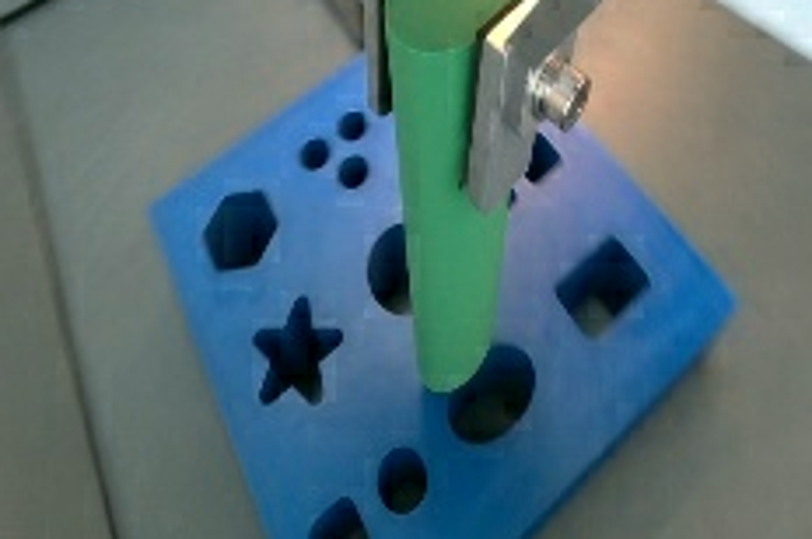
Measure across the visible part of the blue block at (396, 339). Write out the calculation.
Actual size ≈ 23.0 cm
Edge pixels: (229, 154), (550, 509)
Apparent size = √((550 - 229)² + (509 - 154)²) = 479 px
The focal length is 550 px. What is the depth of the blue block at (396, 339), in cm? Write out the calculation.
Depth = focal length × actual size / apparent size = 550 × 23.0 / 479 = 26.4 cm
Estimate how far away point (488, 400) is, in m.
0.302
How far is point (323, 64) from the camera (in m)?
0.426
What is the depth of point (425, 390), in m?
0.260
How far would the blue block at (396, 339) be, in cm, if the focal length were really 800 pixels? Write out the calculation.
Depth = focal length × actual size / apparent size = 800 × 23.0 / 479 = 38.4 cm
